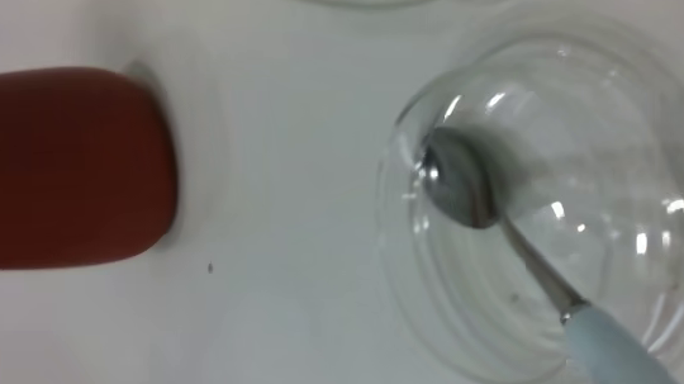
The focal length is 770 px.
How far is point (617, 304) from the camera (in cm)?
18.0
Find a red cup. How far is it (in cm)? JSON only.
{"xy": [69, 176], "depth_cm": 32.4}
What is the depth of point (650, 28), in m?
0.162
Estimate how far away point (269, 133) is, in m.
0.289
